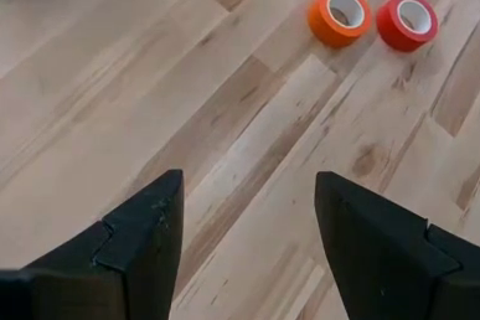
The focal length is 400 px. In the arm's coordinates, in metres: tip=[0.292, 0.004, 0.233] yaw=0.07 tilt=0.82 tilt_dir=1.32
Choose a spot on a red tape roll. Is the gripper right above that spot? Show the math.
Red tape roll: at (407, 22)
Going straight down, the gripper lands at: (132, 263)
Error right in the picture ≈ 0.279 m
Error up in the picture ≈ 0.260 m
Picture right, in the arm's axes = (cos(yaw), sin(yaw)) = (cos(0.07), sin(0.07)) = (0.998, 0.070)
Picture up, in the arm's axes = (-sin(yaw), cos(yaw)) = (-0.070, 0.998)
Move = error right × picture right + error up × picture up = 0.279 × (0.998, 0.070) + 0.260 × (-0.070, 0.998) = (0.260, 0.279) m
Target = tip + move = (0.292, 0.004) + (0.260, 0.279) = (0.552, 0.283) m
Distance to move = √(0.260² + 0.279²) = 0.381 m
Lined up (within 0.02 m)? 0.381 ≥ 0.02, so no
